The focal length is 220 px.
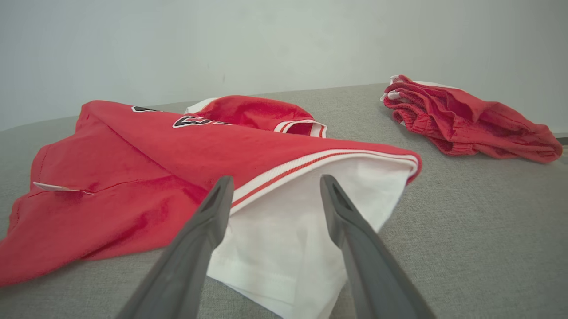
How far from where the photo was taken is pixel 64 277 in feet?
0.579

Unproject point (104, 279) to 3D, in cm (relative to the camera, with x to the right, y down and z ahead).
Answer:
(-15.0, 8.7, 17.4)

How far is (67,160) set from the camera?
0.244 m

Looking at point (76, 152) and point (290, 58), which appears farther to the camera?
point (290, 58)

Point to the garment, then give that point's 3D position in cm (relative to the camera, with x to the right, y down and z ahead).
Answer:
(132, 177), at (-16.5, 0.3, 23.3)

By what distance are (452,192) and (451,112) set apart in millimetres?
91

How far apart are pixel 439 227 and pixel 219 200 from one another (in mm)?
189

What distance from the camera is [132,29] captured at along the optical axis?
1.684 feet

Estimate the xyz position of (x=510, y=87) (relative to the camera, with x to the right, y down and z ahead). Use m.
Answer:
(0.678, -0.265, 0.622)

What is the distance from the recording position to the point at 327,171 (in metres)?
0.143

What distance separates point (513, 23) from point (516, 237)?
68.9 centimetres

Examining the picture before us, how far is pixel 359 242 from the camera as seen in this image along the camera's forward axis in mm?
74

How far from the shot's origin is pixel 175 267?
2.51 inches

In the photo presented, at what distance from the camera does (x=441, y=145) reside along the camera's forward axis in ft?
0.829

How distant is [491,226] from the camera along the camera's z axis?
0.596ft

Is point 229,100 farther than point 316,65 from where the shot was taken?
No

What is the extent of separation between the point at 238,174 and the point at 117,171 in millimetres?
163

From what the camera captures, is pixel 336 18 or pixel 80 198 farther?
pixel 336 18
